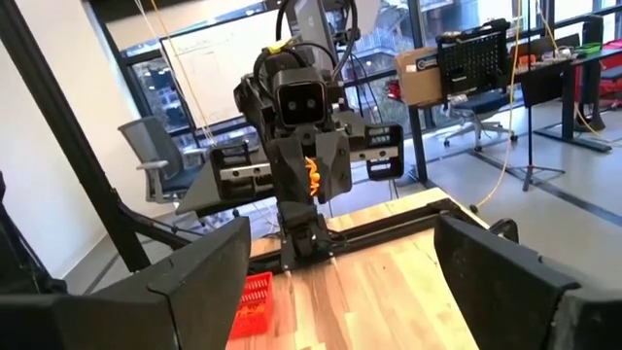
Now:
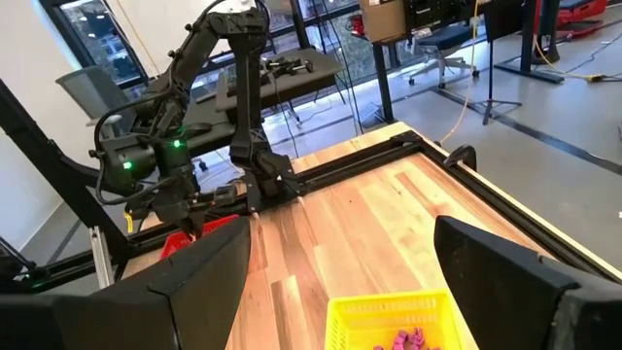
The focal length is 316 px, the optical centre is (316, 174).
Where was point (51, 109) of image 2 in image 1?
[109, 152]
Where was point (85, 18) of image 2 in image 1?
[149, 74]
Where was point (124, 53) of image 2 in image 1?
[177, 104]
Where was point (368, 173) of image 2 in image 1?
[403, 239]
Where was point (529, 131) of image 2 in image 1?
[575, 201]
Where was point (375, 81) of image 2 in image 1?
[410, 140]
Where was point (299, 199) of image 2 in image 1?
[332, 261]
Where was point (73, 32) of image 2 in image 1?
[138, 86]
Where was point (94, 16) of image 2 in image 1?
[157, 72]
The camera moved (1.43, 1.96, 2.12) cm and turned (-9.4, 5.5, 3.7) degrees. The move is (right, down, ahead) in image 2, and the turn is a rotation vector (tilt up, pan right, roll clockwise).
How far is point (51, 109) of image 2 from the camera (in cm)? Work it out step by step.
In image 1: (109, 152)
Lens distortion: small
With the camera's turn undone = (109, 152) rotated by (9.4, -5.5, -3.7) degrees = (54, 111)
Parallax in x = 54 - 51 = 3 px, too small to triangulate
Depth by eye ≈ 285.1 cm
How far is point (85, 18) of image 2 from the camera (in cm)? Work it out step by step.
In image 1: (149, 74)
Lens distortion: small
With the camera's turn undone = (149, 74) rotated by (9.4, -5.5, -3.7) degrees = (85, 19)
Parallax in y = 19 - 18 = 1 px, too small to triangulate
Depth by eye ≈ 288.8 cm
